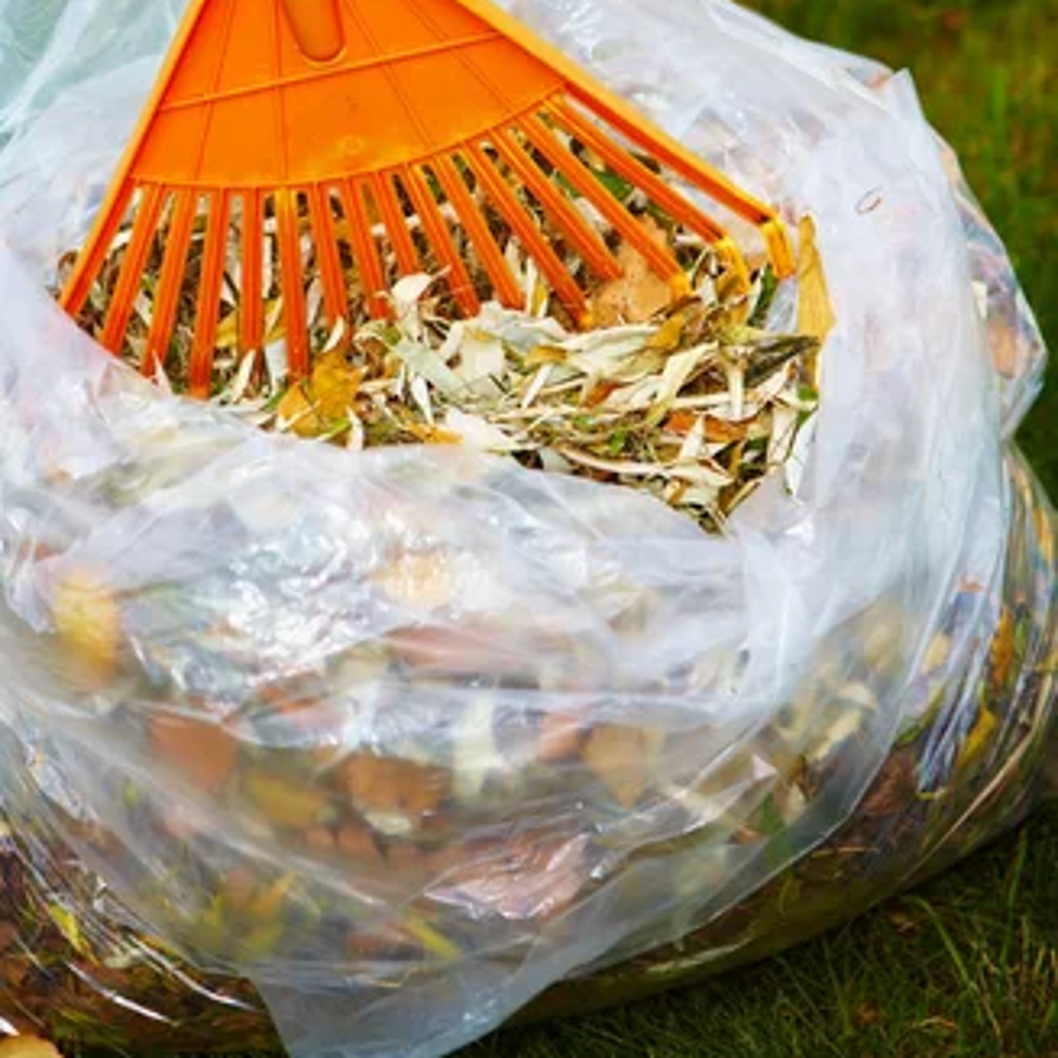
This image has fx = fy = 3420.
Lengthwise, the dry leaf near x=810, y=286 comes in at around 0.2 ft.
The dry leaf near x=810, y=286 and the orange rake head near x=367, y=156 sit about 0.8 ft from each other.
